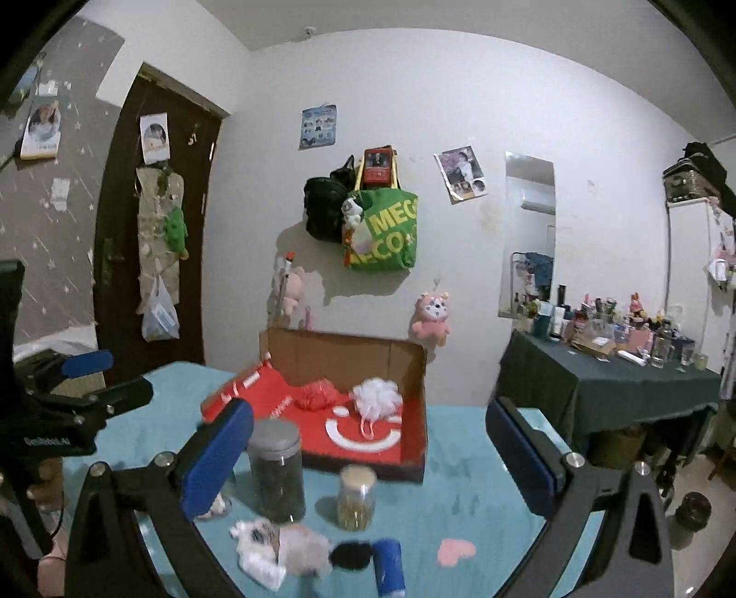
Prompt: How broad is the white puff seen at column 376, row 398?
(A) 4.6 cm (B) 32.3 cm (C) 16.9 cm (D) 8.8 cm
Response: (D)

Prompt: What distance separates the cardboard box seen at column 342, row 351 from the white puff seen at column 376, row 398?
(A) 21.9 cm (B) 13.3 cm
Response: (B)

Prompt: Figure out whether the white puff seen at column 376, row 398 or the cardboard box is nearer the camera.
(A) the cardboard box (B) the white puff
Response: (B)

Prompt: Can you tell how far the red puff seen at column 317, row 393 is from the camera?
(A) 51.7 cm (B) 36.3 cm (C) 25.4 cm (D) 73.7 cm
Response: (A)

